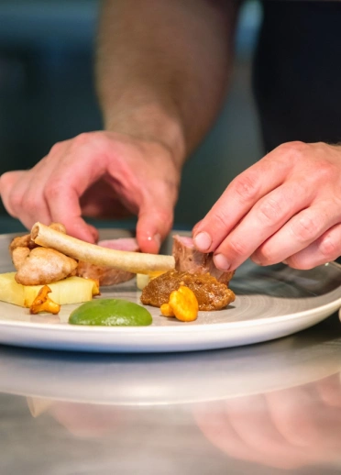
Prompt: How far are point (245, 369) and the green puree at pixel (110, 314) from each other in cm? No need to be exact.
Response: 10cm

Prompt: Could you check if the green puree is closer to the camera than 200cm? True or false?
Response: true

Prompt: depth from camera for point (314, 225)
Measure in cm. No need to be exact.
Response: 92cm

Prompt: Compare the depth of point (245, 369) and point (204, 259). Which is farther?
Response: point (204, 259)

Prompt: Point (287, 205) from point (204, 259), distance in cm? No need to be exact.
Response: 10cm

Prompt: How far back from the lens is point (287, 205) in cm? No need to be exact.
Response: 92cm

